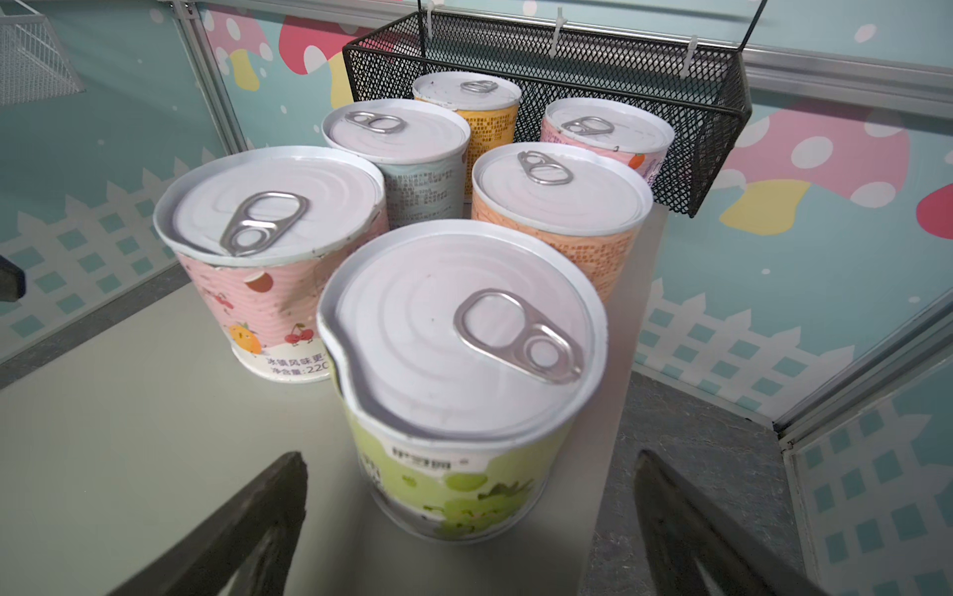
Q1. I need the offset from my fingertips to the green can along my own left/right, up/down and forward/back axes. Report lengths in mm.
A1. 1 left, then 37 up, then 1 forward

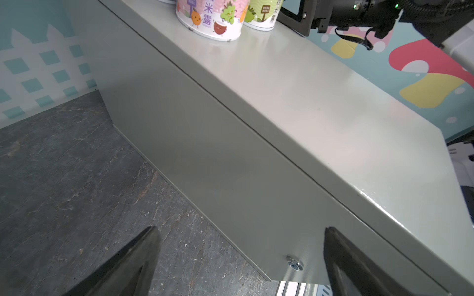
Q2. I need the offset from my fingertips to the pink-white can along my own left/right, up/down and forward/back axes. Report lengths in mm.
A2. 24 left, then 117 up, then 132 forward

